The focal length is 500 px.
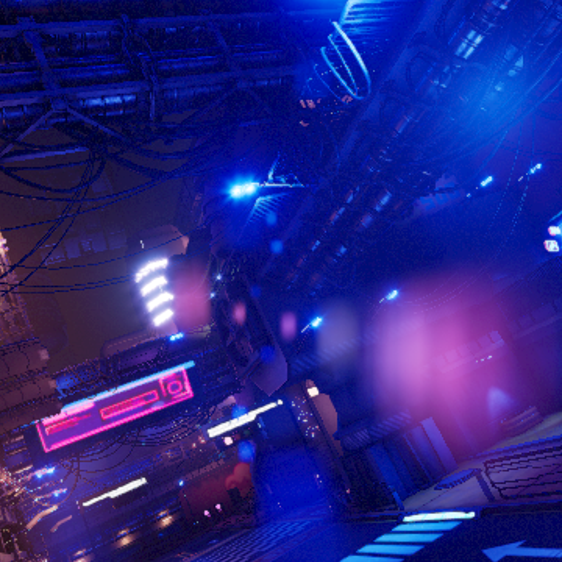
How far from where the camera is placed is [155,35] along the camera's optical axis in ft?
50.3

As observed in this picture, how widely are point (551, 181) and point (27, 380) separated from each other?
32.6 metres

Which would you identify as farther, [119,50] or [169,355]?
[169,355]

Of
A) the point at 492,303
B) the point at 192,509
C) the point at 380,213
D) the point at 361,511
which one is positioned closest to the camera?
the point at 380,213

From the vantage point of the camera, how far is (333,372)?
25386 millimetres

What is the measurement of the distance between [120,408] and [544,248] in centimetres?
3270

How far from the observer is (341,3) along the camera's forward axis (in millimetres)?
17656

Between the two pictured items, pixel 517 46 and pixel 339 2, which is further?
pixel 339 2

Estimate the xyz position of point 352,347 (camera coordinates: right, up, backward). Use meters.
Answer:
(3.61, -3.49, -25.62)

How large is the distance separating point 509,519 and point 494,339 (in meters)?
15.9

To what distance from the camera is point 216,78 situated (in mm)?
14209

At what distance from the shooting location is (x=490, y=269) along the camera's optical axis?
30.7m

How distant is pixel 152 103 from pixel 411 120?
7608 mm

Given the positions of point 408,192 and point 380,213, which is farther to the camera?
point 380,213

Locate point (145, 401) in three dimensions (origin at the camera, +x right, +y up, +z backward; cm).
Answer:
(-1113, -1005, -3997)

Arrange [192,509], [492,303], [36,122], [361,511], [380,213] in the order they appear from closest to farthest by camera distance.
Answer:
[36,122]
[380,213]
[361,511]
[492,303]
[192,509]

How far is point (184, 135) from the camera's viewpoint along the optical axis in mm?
14155

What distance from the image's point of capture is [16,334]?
147 feet

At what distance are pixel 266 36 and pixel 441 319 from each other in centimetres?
1773

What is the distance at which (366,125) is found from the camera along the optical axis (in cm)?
1596

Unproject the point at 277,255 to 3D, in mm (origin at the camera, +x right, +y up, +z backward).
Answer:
(-211, 1077, -22712)

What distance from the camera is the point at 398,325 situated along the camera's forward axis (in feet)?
93.8

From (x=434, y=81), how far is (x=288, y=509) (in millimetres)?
34596
